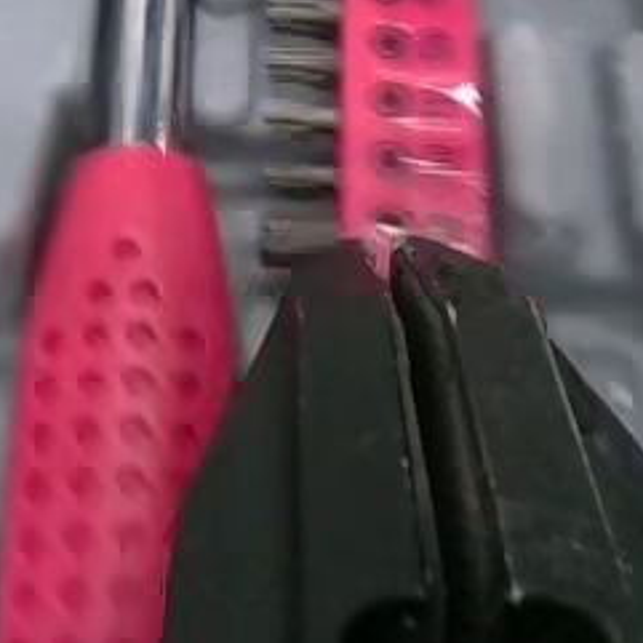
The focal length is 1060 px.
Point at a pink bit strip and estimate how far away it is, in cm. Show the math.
Position in the image: (404, 102)
Opposite edges: (334, 112), (484, 112)
Size in pixels = 484 - 334 = 150 px
True size: about 1.7 cm
Depth = focal length * true size / size in pixels = 1060 * 1.7 / 150 = 12.0 cm
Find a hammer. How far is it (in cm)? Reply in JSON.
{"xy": [118, 196], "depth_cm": 10.7}
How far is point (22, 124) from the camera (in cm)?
11.1
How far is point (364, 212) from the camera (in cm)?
11.1
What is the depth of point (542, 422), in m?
0.07
